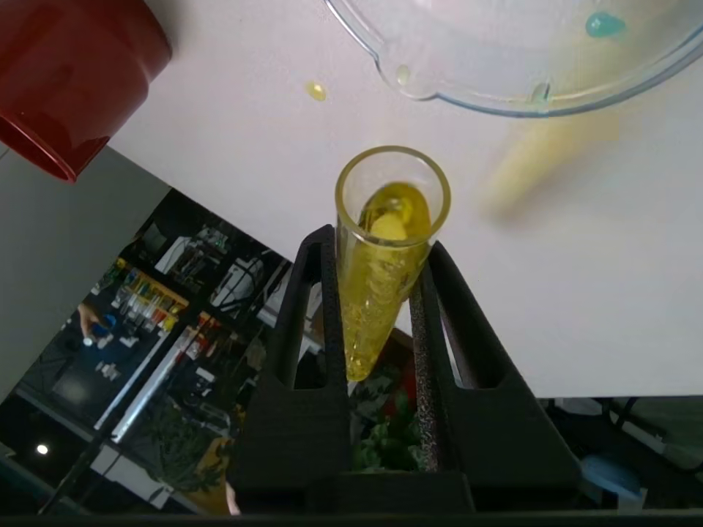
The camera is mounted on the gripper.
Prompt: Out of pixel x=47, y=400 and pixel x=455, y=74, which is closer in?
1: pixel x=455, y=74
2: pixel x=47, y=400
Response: 1

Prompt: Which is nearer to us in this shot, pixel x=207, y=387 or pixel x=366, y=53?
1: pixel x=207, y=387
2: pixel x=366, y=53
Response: 2

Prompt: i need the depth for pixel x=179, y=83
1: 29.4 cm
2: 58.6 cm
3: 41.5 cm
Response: 1

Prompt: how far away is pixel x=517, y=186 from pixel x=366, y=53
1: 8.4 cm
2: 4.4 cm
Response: 1

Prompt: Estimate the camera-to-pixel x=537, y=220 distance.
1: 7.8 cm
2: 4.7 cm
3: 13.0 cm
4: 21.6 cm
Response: 4

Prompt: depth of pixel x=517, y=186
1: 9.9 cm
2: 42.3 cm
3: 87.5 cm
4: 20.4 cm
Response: 4

